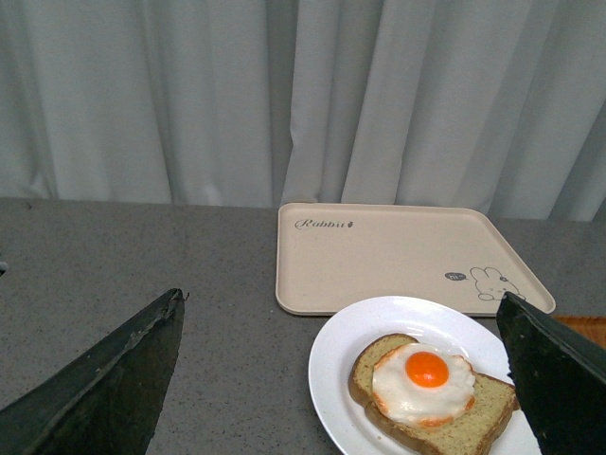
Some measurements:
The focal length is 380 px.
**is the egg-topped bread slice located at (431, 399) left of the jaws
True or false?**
false

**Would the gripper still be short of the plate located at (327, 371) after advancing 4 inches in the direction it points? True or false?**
true

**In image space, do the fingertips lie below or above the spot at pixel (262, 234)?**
below

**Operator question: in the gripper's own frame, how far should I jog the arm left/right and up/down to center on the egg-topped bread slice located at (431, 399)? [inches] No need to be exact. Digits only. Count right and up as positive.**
[4, -9]

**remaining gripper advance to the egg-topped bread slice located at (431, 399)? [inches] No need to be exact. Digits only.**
5

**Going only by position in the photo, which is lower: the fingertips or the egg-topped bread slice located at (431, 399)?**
the egg-topped bread slice located at (431, 399)

